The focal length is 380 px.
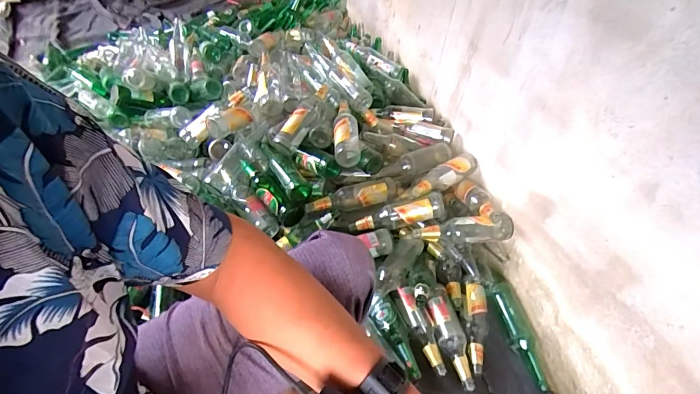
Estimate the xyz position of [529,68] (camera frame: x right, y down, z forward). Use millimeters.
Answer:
(414, -297, 872)

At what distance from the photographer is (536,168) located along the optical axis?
901 millimetres

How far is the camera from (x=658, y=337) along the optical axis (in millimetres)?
653

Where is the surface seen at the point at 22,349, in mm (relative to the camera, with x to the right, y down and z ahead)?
(-171, 80, 198)

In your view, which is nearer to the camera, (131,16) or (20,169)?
(20,169)

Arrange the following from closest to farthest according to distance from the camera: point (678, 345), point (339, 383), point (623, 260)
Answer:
point (339, 383)
point (678, 345)
point (623, 260)

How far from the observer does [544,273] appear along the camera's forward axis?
35.51 inches

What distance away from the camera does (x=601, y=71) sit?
2.322 ft

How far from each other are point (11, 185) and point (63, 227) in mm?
39

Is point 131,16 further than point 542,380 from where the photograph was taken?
Yes

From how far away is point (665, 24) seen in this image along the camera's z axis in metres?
0.596

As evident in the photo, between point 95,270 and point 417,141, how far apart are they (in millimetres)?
1024

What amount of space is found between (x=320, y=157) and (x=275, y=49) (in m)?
0.710

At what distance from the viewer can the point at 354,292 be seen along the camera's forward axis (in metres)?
0.457

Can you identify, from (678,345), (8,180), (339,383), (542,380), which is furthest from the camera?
(542,380)

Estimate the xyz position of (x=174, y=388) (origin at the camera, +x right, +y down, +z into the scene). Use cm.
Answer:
(-19.3, 21.1, 41.7)

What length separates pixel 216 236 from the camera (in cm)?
36.2

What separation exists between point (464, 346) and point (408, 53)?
1.062 m

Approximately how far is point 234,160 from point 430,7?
2.672 ft

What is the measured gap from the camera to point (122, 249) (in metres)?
0.289

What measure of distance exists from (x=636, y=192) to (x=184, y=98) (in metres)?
1.272

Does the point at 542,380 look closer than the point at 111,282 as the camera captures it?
No

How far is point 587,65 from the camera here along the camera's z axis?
2.423 ft
